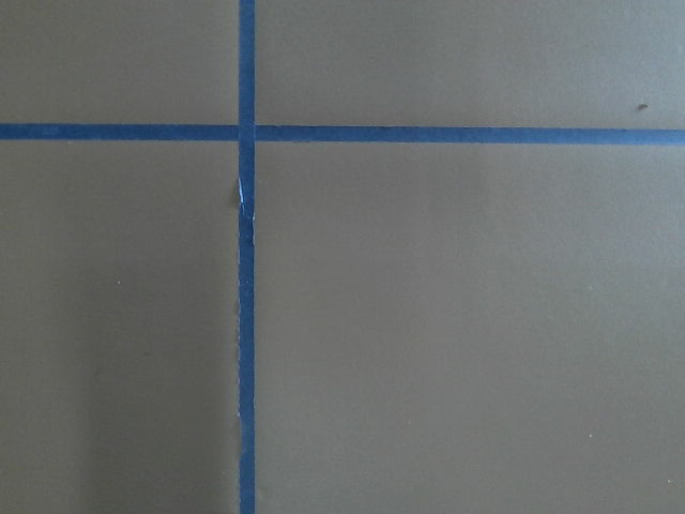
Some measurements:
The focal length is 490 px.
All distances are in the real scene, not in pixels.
[INFO] spatial distance the spot at pixel (x=170, y=417) to the spot at pixel (x=76, y=363): 7 cm
[INFO] camera range to the spot at pixel (x=2, y=469): 30 cm
[INFO] the spot at pixel (x=76, y=363) z distance from camera: 30 cm
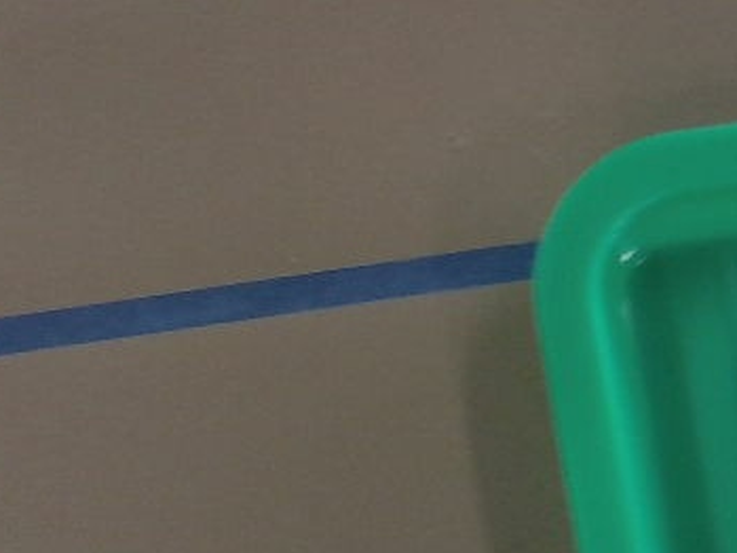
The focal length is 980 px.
[INFO] spatial distance the spot at pixel (x=465, y=226) to the spot at pixel (x=64, y=233): 11 cm
[INFO] camera range to the spot at pixel (x=201, y=520): 27 cm
[INFO] the spot at pixel (x=493, y=28) z distance from camera: 26 cm
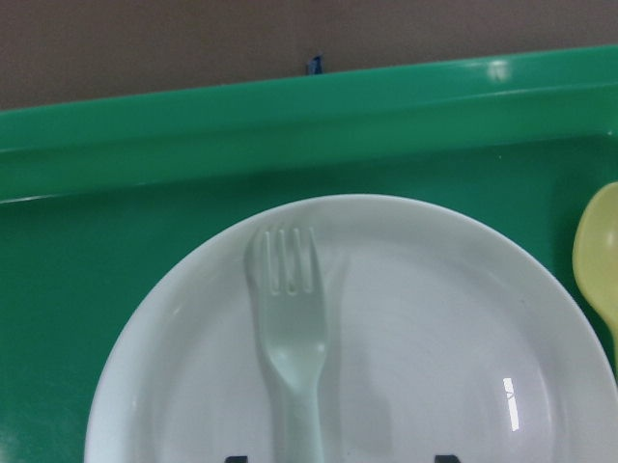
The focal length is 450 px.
[INFO] spatial distance the spot at pixel (x=250, y=443) to the spot at pixel (x=566, y=447): 12 cm
[INFO] camera range to the spot at pixel (x=566, y=447): 17 cm
[INFO] the spot at pixel (x=547, y=356) z distance from camera: 17 cm
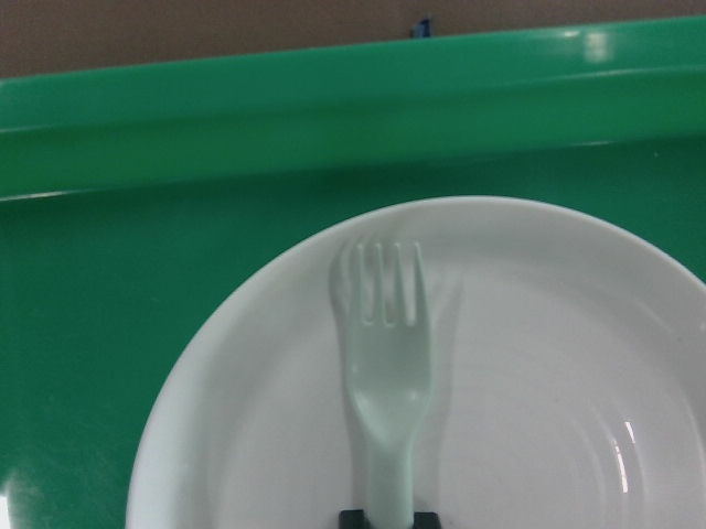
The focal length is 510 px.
[INFO] spatial distance the spot at pixel (x=395, y=381) to the spot at pixel (x=245, y=379): 4 cm
[INFO] camera range to the spot at pixel (x=693, y=334): 15 cm
[INFO] the spot at pixel (x=395, y=381) z distance from camera: 15 cm
